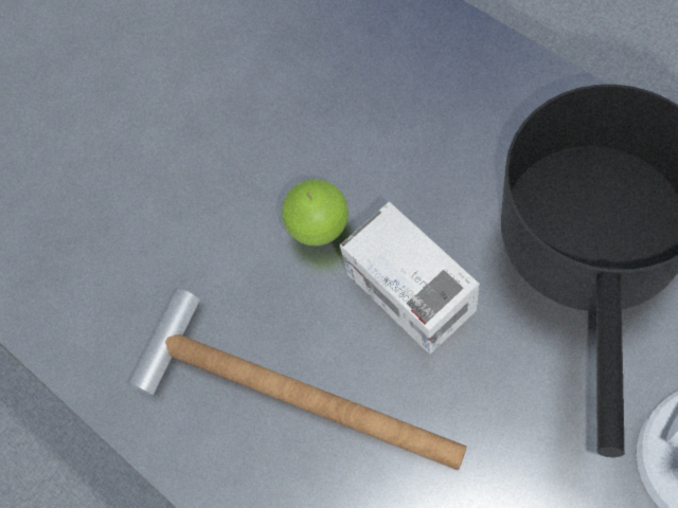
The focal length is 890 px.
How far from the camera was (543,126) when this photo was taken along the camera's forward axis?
0.907 metres

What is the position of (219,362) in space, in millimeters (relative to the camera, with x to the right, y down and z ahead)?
(-120, 110, 895)

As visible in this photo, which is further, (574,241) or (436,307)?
(574,241)

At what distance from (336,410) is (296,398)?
0.042 metres

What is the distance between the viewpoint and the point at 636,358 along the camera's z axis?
878 mm

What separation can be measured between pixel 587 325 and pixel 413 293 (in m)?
0.191

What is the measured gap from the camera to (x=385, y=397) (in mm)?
889

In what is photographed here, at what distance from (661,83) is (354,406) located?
56.38 inches

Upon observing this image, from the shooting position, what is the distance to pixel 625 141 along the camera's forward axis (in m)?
0.945

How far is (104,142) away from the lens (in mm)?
1043

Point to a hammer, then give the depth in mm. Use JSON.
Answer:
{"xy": [280, 386], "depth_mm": 878}

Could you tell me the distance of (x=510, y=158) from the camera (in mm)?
853

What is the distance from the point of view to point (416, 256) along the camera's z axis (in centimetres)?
85.8

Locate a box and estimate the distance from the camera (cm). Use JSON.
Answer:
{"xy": [410, 277], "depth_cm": 85.0}

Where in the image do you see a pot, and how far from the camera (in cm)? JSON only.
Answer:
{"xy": [596, 215], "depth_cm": 93.7}

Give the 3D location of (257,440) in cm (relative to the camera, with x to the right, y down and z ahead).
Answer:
(-8.1, 18.7, 88.5)

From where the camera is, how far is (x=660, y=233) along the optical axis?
922 millimetres

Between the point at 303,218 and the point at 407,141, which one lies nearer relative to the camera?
the point at 303,218

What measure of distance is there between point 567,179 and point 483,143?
10.1cm

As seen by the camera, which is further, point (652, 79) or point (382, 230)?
point (652, 79)
